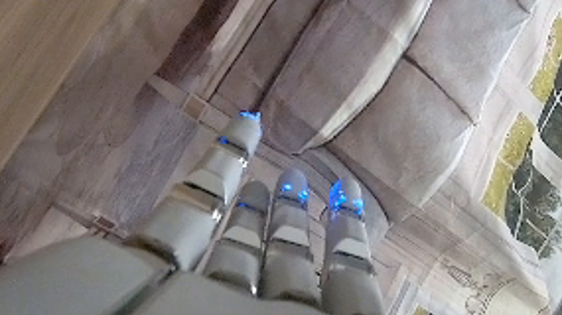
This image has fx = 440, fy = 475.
camera depth of the surface at (493, 113) - 61 cm.
the surface at (38, 245) camera depth - 55 cm.
farther object (the surface at (16, 158) | the surface at (430, 286)) - The surface at (430, 286).
the surface at (334, 65) camera range - 56 cm.
